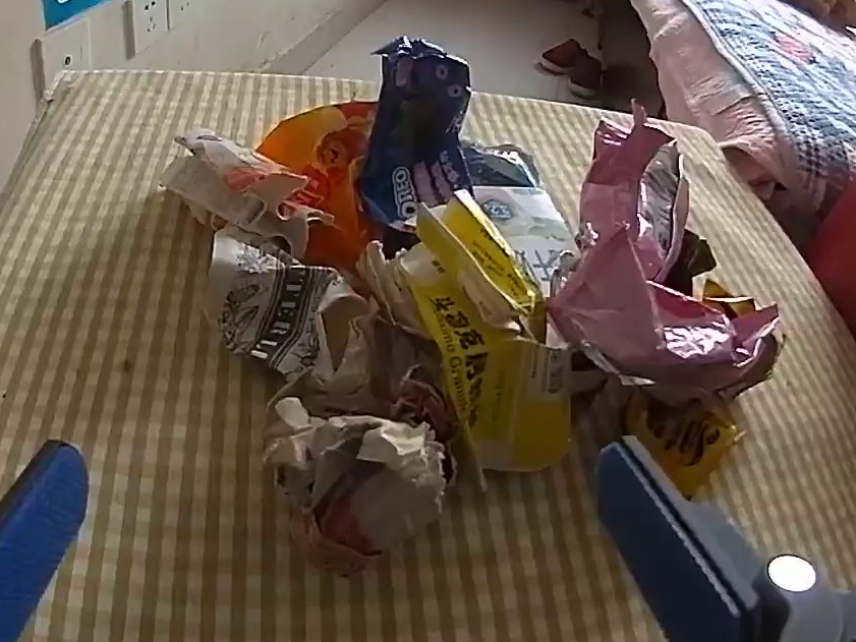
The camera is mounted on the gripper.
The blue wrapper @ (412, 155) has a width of 4.3 cm.
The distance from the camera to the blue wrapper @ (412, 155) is 30.7 cm.
